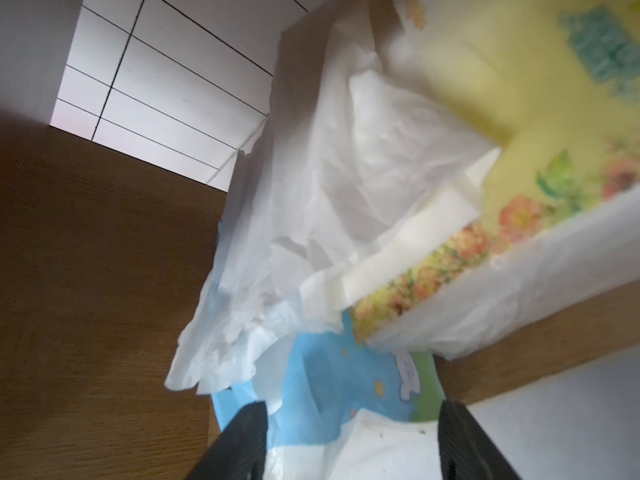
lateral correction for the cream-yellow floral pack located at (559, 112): right
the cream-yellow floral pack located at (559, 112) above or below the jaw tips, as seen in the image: above
